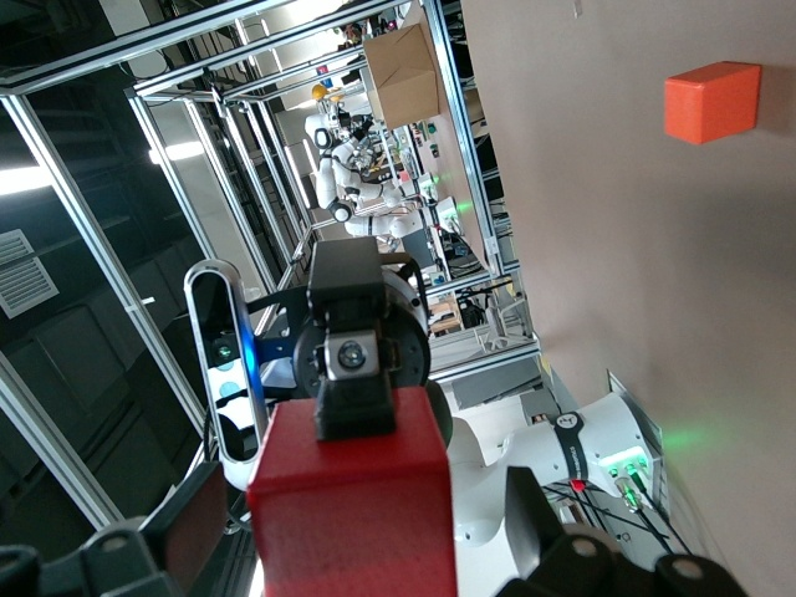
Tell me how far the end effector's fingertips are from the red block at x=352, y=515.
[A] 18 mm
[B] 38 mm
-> B
